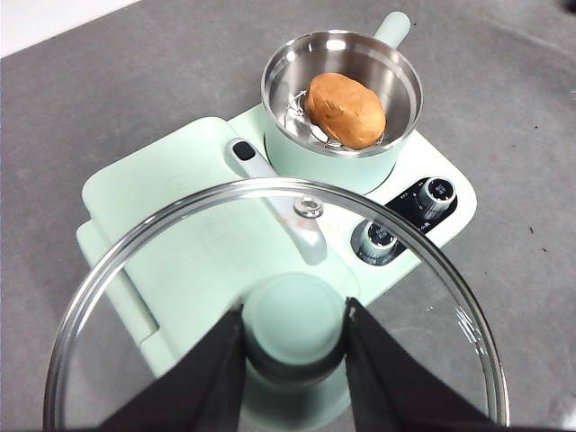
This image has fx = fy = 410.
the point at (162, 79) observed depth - 56.6 centimetres
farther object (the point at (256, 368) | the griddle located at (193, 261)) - The griddle located at (193, 261)
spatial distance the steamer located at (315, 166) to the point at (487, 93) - 35.1 centimetres
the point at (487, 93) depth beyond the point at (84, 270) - 14.4 centimetres
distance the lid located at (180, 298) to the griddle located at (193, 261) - 3.4 centimetres
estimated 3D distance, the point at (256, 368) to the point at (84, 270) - 40.5 centimetres
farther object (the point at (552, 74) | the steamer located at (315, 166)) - The point at (552, 74)
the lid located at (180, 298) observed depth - 35.3 centimetres
